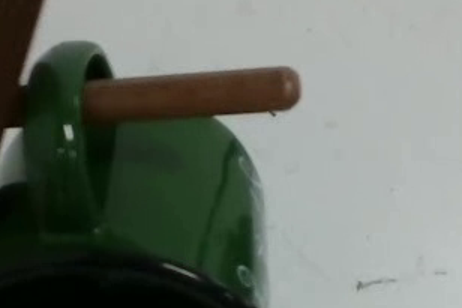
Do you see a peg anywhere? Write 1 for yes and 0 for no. 1
